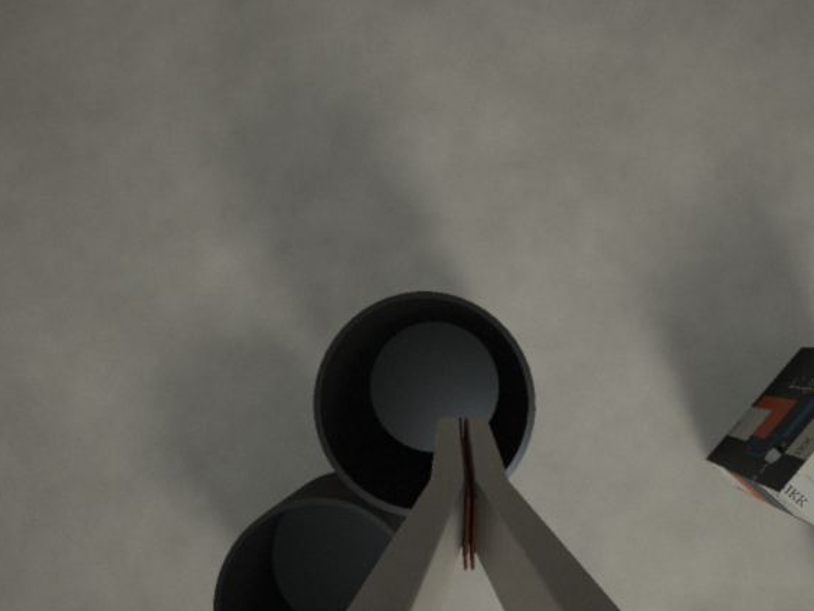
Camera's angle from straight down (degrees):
6°
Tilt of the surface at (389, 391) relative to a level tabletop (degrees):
0°
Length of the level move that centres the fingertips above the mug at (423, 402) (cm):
1.5 cm
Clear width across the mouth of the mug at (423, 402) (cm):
7.7 cm
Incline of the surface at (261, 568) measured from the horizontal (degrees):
88°
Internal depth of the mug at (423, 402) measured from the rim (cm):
10.0 cm
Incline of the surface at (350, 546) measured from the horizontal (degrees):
0°
